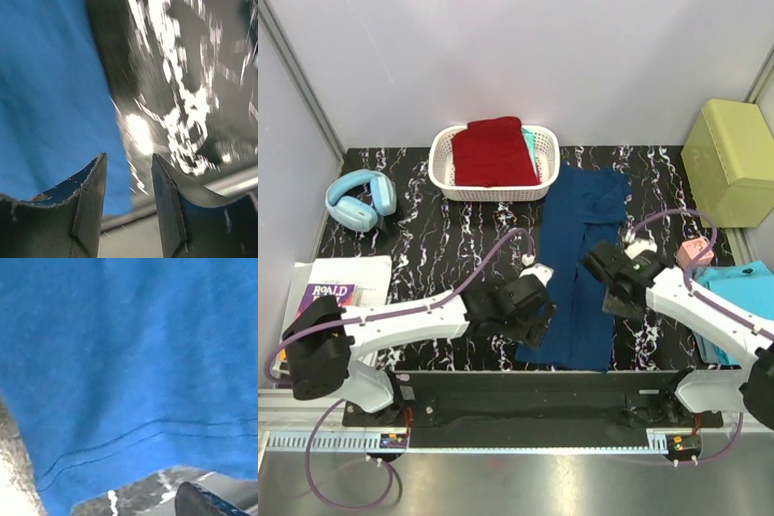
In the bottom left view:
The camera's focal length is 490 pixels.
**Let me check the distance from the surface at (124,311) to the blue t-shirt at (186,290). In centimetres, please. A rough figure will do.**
In the real scene, the surface at (124,311) and the blue t-shirt at (186,290) are separated by 2 cm, point to point.

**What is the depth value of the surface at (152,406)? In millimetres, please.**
Relative to the camera, the surface at (152,406) sits at a depth of 209 mm.

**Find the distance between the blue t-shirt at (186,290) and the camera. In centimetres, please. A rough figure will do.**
From the lens, the blue t-shirt at (186,290) is about 18 cm away.

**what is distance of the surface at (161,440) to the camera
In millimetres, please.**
The surface at (161,440) is at a depth of 217 mm.

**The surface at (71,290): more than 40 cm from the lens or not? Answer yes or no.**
no

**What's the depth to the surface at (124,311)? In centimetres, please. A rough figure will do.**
The distance from the camera to the surface at (124,311) is 19 cm.

